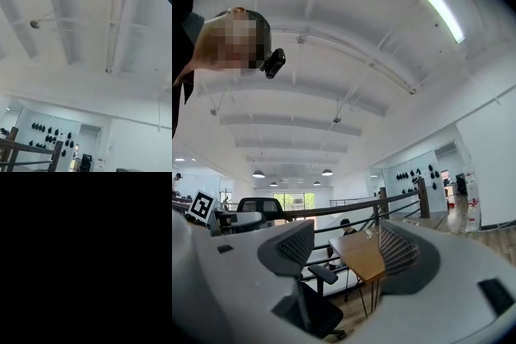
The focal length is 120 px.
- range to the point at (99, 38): 290 centimetres
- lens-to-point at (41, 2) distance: 244 centimetres
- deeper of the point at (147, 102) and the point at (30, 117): The point at (30, 117)
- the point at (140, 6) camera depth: 203 centimetres
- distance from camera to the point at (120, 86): 325 centimetres
